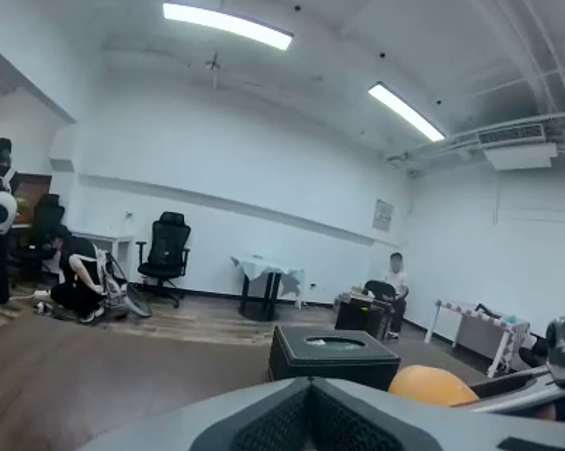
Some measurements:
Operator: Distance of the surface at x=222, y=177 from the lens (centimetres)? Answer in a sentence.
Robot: From where the picture was taken, the surface at x=222, y=177 is about 323.1 centimetres away.
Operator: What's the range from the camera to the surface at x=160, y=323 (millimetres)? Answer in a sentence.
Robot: The surface at x=160, y=323 has a depth from the camera of 1955 millimetres.
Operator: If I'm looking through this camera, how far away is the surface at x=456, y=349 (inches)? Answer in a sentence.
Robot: The z-distance from the camera to the surface at x=456, y=349 is 89.5 inches.
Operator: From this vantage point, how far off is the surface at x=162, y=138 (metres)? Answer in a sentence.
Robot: The surface at x=162, y=138 lies at roughly 2.985 metres from the camera.
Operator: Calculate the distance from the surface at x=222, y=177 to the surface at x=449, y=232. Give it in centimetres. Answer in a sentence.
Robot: The surface at x=222, y=177 and the surface at x=449, y=232 sit about 395.1 centimetres from each other.
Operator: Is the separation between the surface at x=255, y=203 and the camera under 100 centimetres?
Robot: No.
